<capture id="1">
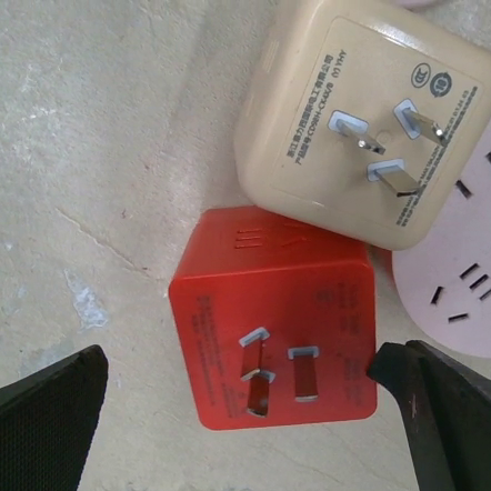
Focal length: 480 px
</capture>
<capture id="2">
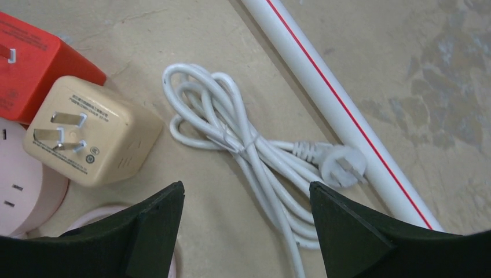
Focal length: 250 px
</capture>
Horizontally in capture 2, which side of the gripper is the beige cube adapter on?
left
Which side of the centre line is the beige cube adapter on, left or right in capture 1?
right
